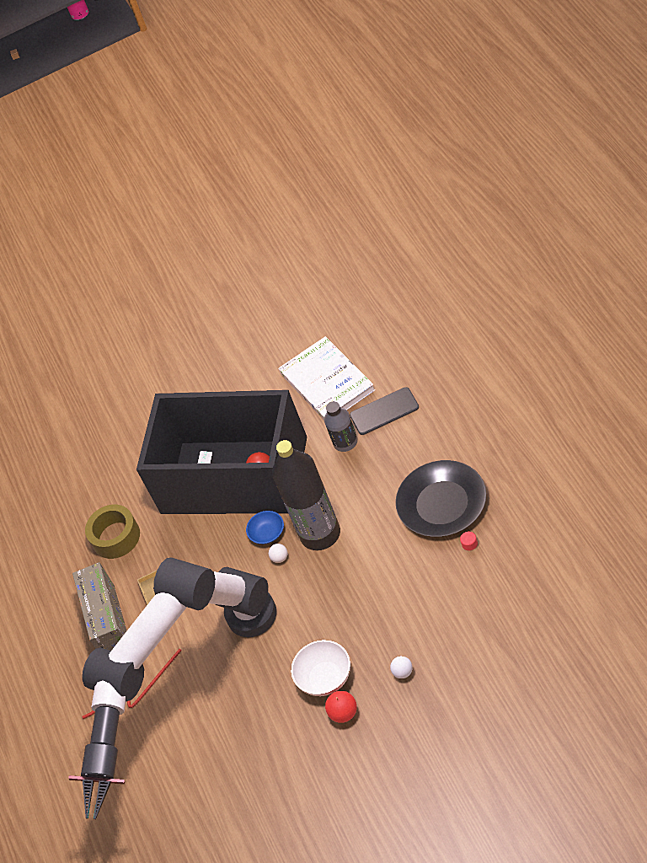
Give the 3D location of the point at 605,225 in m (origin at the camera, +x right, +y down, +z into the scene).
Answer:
(0.647, -0.473, 3.693)

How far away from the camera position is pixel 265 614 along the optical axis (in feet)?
10.61

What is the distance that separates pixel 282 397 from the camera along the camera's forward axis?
133.18 inches

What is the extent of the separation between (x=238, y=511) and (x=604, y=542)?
0.78 m

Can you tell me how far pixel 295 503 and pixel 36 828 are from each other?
803 mm

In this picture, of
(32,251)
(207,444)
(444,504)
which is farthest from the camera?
(32,251)

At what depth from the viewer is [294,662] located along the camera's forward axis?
3.14m

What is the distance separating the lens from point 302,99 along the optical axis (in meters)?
4.19

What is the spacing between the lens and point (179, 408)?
3.48 m

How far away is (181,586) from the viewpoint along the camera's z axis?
2.95 m

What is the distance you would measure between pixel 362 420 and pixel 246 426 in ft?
0.83

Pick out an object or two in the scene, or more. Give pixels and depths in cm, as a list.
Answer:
- book (326, 377): 358.3 cm
- bottle (339, 427): 340.9 cm

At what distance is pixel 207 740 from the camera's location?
313.3 cm

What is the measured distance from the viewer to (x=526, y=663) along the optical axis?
3075 mm

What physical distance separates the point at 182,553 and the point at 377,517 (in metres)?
0.42

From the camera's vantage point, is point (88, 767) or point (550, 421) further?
point (550, 421)

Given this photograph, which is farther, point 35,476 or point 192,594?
point 35,476

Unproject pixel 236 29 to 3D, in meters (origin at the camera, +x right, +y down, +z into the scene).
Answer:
(-0.240, -1.108, 4.428)
